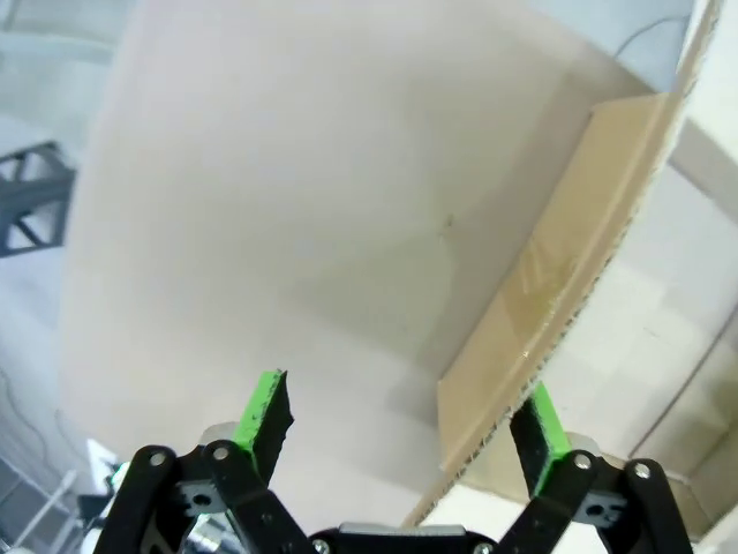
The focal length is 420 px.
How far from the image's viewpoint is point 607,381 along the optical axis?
1.048 feet

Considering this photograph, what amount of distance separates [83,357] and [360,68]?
40.2cm

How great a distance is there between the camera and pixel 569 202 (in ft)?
0.791

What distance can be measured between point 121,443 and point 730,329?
0.666 meters

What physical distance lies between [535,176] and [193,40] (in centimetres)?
28.1

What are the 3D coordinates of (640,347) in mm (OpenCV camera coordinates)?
(233, 55, 308)

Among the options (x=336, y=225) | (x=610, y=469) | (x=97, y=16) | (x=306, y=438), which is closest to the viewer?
(x=610, y=469)

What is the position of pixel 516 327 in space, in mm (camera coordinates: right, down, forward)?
(85, 25, 234)

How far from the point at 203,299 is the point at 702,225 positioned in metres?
0.426

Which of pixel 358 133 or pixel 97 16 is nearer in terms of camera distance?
pixel 358 133

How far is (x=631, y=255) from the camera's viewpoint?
11.00 inches

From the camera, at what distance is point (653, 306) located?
0.288m

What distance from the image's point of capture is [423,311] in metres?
0.320

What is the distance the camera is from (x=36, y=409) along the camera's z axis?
160.4 cm

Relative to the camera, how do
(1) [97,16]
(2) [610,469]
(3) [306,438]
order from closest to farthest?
(2) [610,469] < (3) [306,438] < (1) [97,16]

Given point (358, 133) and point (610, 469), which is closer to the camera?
point (610, 469)

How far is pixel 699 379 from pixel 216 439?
0.415 meters

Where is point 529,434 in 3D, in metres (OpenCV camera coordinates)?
(0.050, 0.048, 0.121)

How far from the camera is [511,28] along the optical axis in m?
0.244

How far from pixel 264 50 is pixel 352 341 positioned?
0.236 meters

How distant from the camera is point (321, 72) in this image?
27.0cm

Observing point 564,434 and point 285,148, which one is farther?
point 285,148

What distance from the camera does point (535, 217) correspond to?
28.6cm
